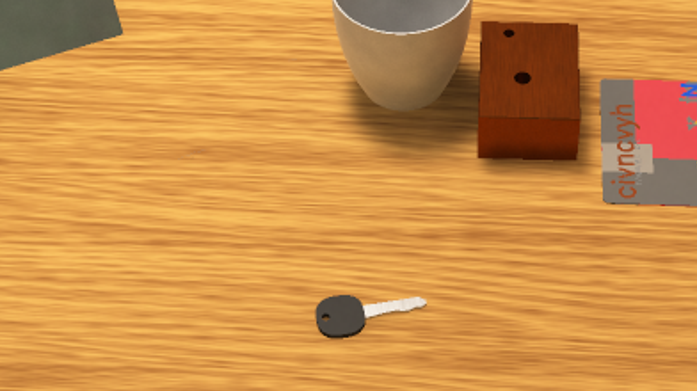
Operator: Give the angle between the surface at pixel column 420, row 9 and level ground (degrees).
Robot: 76
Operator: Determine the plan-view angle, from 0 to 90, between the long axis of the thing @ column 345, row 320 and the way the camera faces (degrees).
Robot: 83
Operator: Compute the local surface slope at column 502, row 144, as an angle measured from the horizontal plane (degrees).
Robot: 90
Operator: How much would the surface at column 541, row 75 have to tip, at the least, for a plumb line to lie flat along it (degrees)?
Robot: 90
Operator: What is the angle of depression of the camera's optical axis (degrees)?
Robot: 49
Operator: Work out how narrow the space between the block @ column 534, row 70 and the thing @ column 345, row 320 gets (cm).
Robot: 9.4
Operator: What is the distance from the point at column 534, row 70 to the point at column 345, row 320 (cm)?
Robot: 16.7
